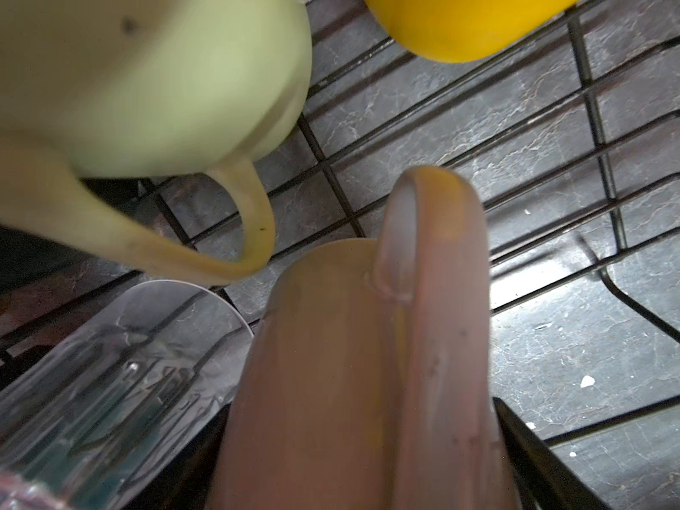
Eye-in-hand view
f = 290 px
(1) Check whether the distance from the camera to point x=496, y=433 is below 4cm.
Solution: Nope
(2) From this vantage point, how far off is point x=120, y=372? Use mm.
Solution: 109mm
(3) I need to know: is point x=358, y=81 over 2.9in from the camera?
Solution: Yep
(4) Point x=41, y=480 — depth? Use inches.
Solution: 3.2in
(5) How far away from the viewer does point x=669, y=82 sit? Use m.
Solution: 0.120m
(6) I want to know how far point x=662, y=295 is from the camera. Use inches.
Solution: 6.0in
